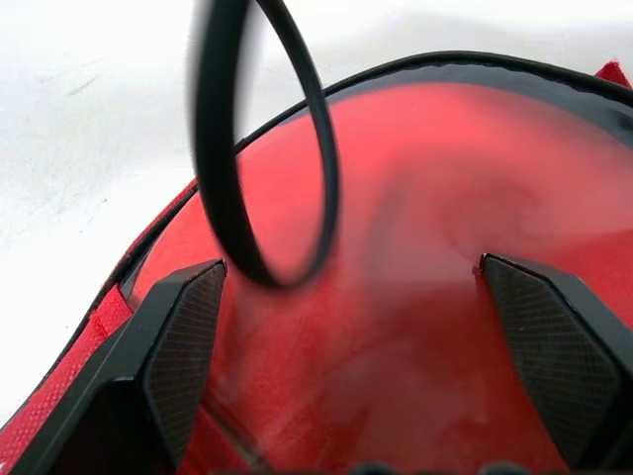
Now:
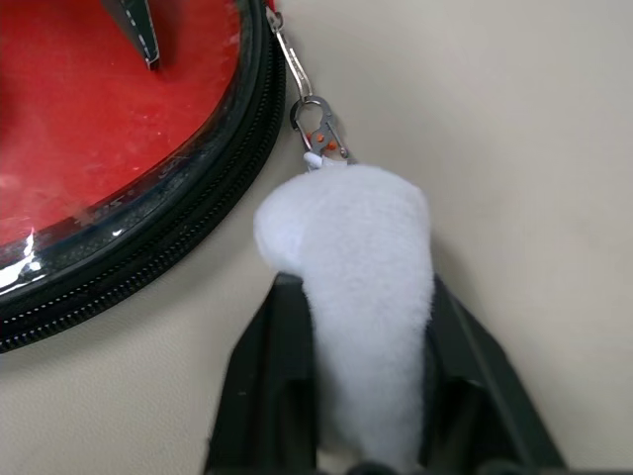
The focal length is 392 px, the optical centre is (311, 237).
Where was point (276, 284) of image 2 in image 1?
on the gripper
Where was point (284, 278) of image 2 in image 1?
on the gripper
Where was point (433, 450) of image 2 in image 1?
on the gripper
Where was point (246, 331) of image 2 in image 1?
on the gripper
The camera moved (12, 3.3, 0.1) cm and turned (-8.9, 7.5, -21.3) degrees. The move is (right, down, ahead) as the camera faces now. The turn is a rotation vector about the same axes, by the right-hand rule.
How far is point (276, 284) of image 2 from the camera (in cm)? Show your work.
Same point in image 1: it moves with the camera, so can't triangulate
Estimated depth ≈ 7.2 cm
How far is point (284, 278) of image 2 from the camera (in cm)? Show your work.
Same point in image 1: it moves with the camera, so can't triangulate
Estimated depth ≈ 7.5 cm
